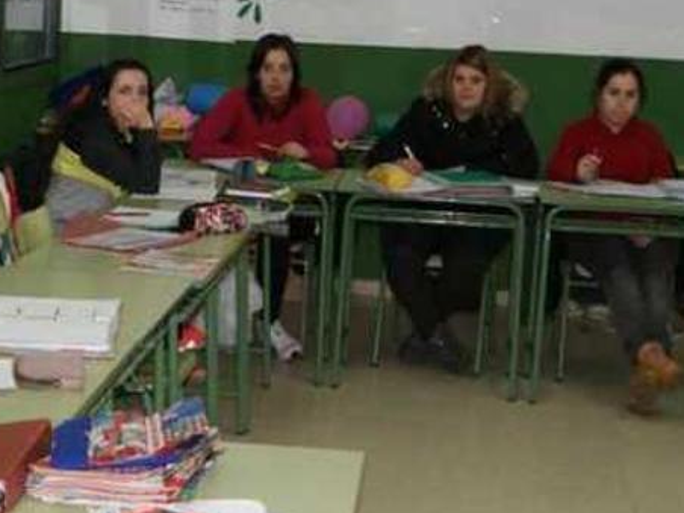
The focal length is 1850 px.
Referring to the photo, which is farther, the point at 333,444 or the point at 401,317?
the point at 401,317

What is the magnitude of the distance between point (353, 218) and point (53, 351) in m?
3.20

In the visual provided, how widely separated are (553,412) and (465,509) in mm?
1347

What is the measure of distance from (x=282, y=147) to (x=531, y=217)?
3.59ft

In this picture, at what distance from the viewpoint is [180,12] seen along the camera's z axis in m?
8.58

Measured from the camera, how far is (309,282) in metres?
7.57

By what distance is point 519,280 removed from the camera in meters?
6.91

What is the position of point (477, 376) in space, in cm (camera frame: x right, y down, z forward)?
(51, 46, 723)

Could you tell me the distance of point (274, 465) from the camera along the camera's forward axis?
308 centimetres

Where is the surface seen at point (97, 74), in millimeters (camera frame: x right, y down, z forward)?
(-854, -638, 6449)

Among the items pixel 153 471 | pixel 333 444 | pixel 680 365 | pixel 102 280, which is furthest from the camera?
pixel 680 365

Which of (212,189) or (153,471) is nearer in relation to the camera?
(153,471)

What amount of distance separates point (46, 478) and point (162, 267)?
7.26ft

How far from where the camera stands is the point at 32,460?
9.41 feet

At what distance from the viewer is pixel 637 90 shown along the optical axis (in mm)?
7315

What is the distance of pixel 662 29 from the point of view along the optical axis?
8454mm

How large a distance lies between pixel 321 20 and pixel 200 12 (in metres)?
0.56

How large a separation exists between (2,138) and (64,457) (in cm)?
487

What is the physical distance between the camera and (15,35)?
8023 millimetres

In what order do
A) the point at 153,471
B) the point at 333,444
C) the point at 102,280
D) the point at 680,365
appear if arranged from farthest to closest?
the point at 680,365 → the point at 333,444 → the point at 102,280 → the point at 153,471

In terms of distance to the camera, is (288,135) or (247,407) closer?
(247,407)

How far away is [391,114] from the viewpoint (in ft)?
28.1

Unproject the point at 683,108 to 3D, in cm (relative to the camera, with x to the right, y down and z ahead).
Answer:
(151, -66, 852)
